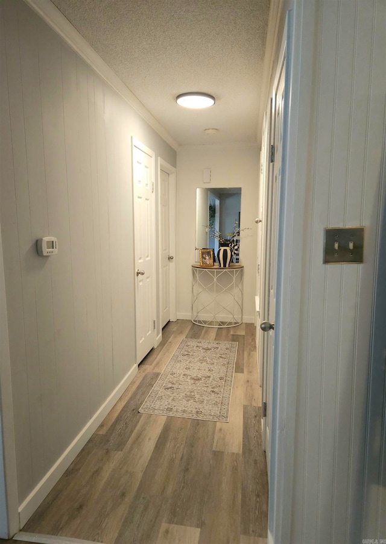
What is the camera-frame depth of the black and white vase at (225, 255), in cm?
446.5
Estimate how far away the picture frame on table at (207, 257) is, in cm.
457.0
